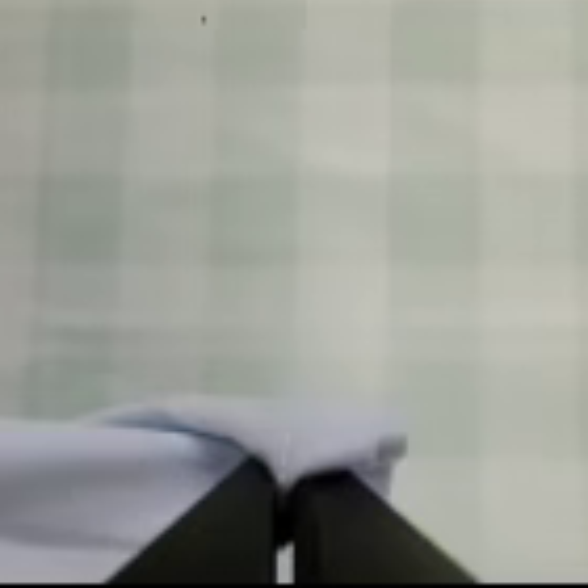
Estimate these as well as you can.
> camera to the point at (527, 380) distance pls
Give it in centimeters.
40.3 centimeters
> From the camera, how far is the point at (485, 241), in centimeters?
41.6 centimeters
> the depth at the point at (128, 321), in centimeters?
42.4 centimeters
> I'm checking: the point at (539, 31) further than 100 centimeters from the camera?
no
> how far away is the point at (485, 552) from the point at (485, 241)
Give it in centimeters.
12.9 centimeters
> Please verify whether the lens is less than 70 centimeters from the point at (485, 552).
yes
